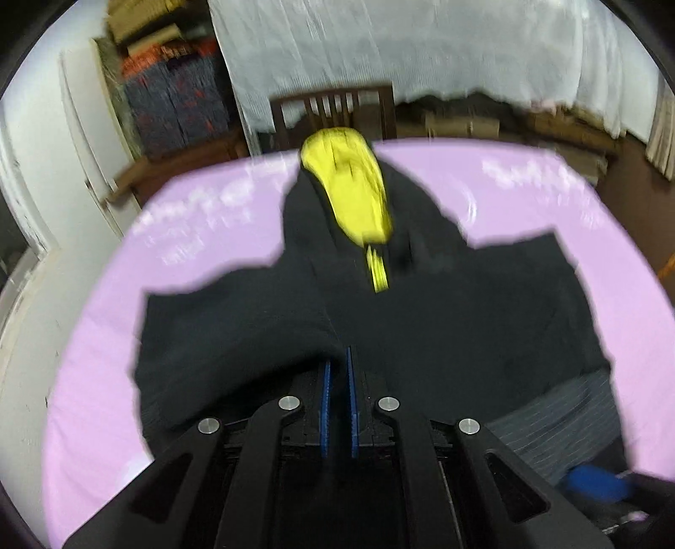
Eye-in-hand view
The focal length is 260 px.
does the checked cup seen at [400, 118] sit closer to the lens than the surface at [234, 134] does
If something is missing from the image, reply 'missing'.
missing

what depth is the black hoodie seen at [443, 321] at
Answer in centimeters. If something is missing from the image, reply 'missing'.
Approx. 18.0 cm

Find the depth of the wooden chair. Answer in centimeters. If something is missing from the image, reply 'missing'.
Approx. 60.3 cm

